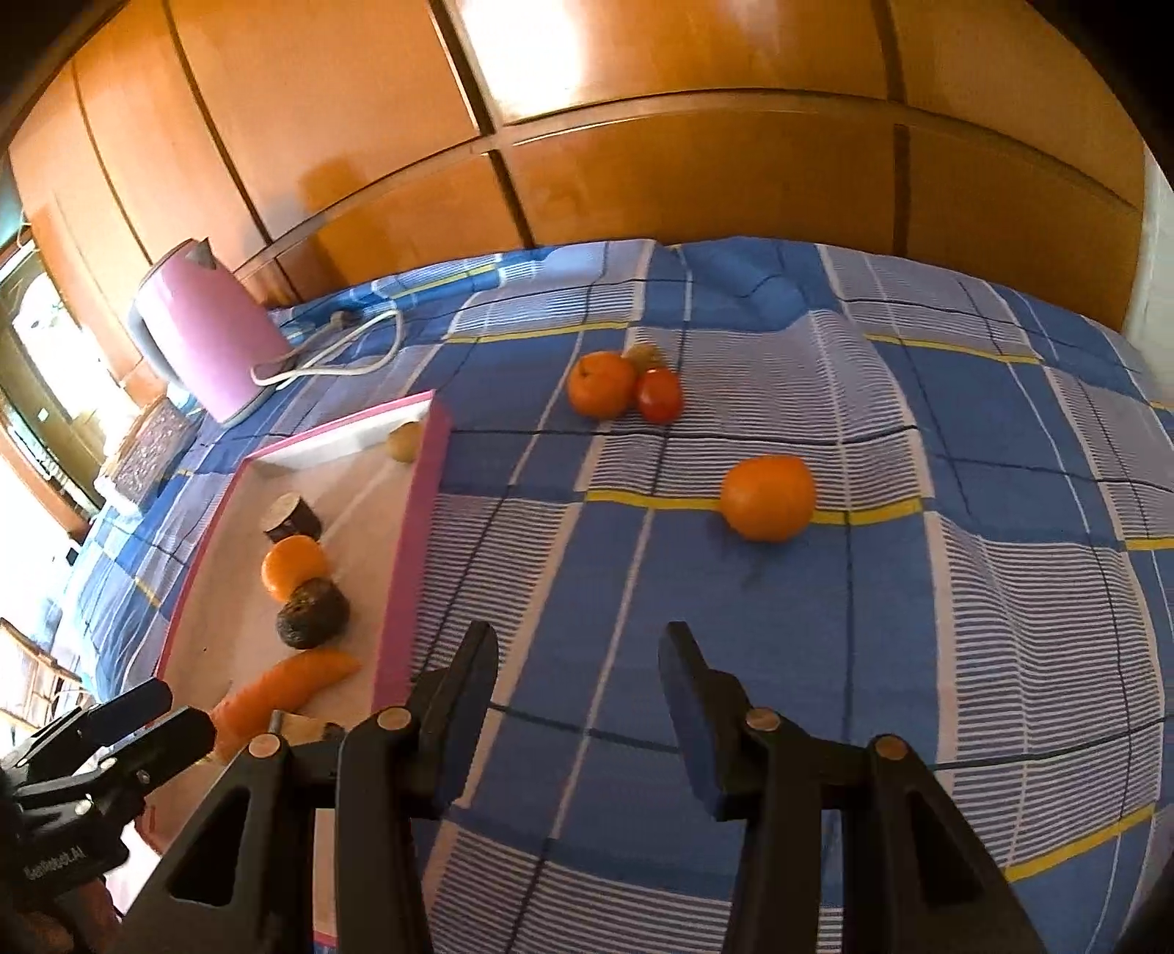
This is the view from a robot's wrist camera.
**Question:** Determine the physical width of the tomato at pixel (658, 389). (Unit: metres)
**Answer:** roughly 0.024 metres

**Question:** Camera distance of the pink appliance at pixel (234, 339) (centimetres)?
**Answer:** roughly 38.3 centimetres

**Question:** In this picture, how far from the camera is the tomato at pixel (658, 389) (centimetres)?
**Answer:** roughly 22.6 centimetres

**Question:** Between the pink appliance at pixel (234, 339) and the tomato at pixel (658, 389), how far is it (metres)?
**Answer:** roughly 0.486 metres

